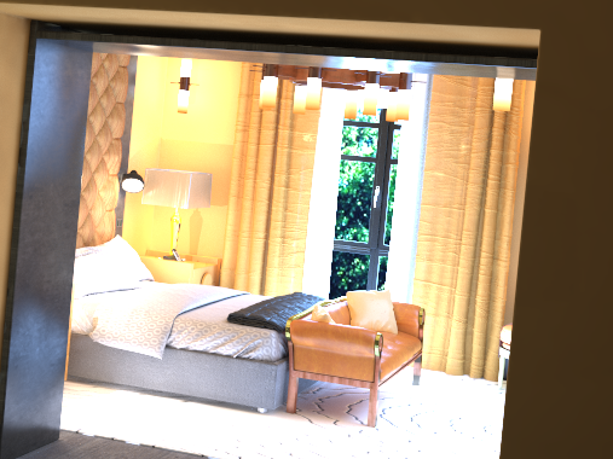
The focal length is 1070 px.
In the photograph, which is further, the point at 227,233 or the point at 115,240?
the point at 227,233

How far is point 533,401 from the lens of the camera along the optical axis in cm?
399

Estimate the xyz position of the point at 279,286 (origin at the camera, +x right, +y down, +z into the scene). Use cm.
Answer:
(-23, 49, 918)

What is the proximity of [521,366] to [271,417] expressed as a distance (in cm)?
301

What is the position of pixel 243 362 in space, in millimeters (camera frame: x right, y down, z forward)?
(-399, 842, 6816)

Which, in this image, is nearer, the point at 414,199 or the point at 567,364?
the point at 567,364

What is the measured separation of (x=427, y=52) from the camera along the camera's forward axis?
5.06m

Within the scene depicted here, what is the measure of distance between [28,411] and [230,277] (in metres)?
3.89

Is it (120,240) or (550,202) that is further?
(120,240)

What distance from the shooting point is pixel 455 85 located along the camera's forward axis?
8.67m

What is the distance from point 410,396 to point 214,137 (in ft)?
10.0

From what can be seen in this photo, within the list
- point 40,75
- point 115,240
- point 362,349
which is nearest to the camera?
point 40,75

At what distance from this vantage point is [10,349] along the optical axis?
208 inches

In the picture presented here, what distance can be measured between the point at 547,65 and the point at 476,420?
149 inches

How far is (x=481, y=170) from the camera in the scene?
858cm

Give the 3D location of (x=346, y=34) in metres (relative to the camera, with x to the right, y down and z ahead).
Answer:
(0.17, -0.85, 4.61)

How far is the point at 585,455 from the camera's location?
395cm

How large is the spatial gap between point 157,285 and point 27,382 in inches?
119

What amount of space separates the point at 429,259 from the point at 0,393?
436cm

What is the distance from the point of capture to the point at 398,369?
731 cm

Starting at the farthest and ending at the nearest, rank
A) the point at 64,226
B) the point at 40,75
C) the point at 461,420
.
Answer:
the point at 461,420 > the point at 64,226 > the point at 40,75

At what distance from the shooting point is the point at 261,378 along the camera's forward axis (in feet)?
22.3

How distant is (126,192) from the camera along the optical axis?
29.8ft
